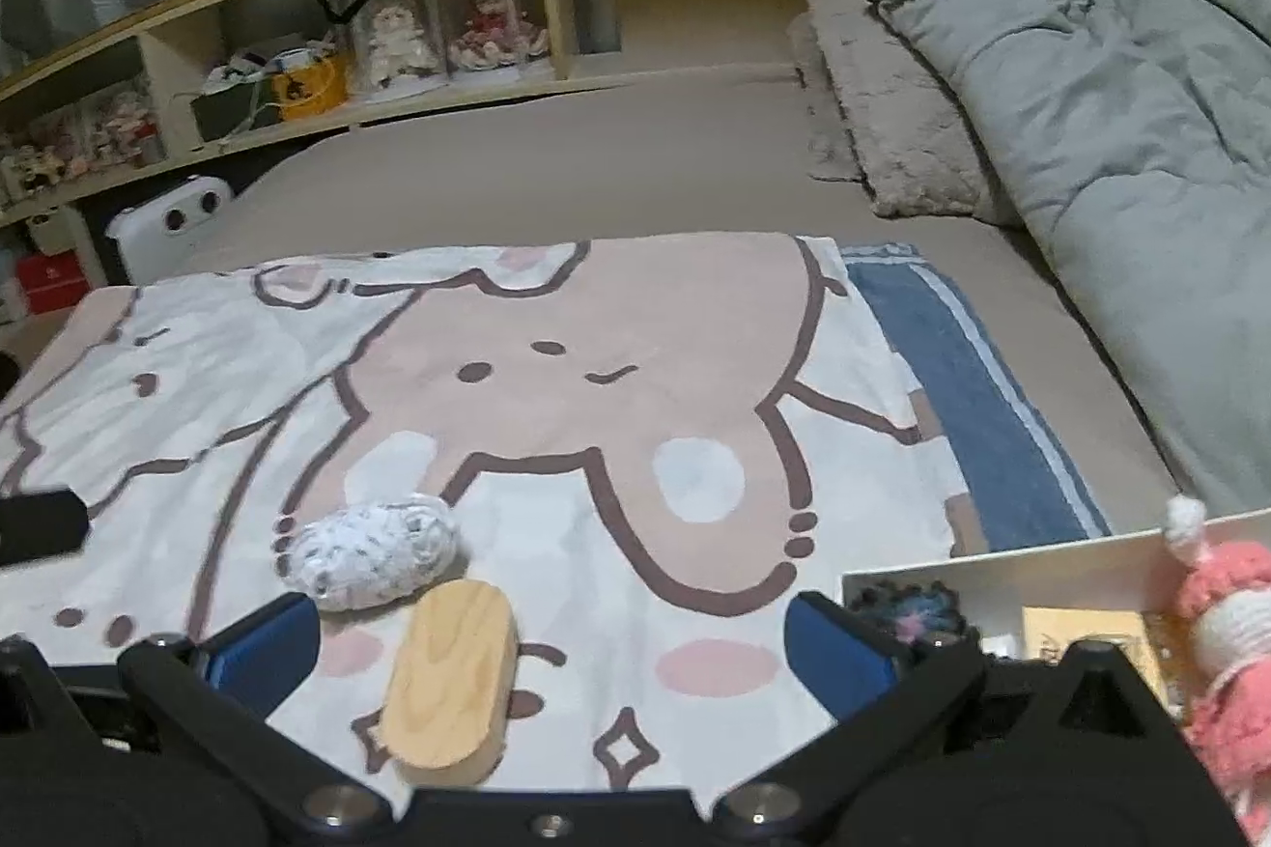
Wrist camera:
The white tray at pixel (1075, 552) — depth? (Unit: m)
0.216 metres
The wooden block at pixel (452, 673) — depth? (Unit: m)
0.266 metres
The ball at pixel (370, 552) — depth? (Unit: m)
0.302 metres
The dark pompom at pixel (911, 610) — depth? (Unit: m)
0.203 metres
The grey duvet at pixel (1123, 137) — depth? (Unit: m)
0.401 metres
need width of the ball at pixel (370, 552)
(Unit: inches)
1.9 inches
